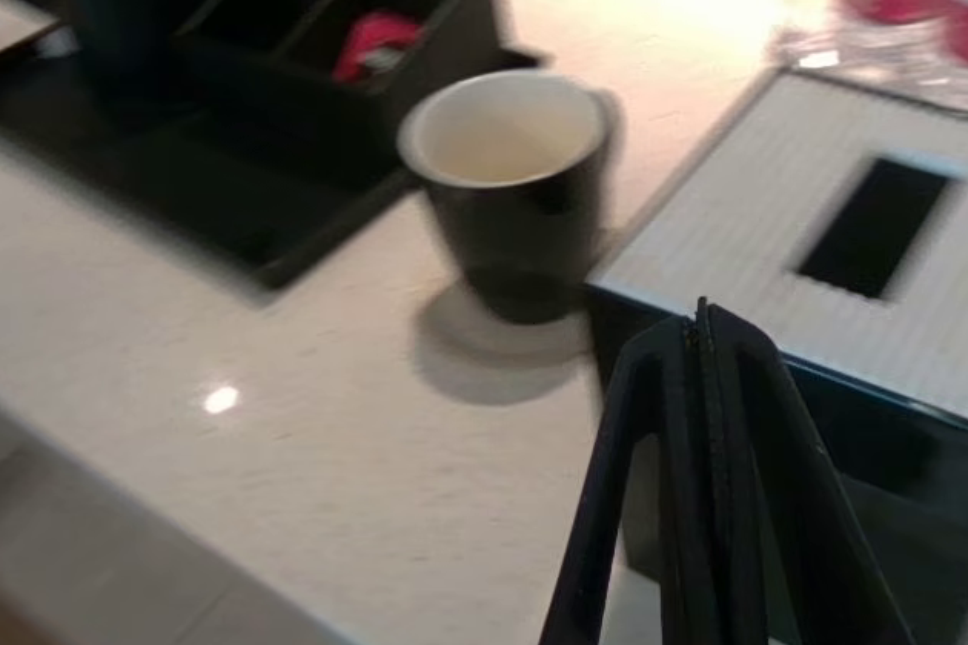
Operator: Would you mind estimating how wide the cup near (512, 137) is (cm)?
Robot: 8.4 cm.
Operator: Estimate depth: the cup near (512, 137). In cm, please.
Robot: 47.4 cm.
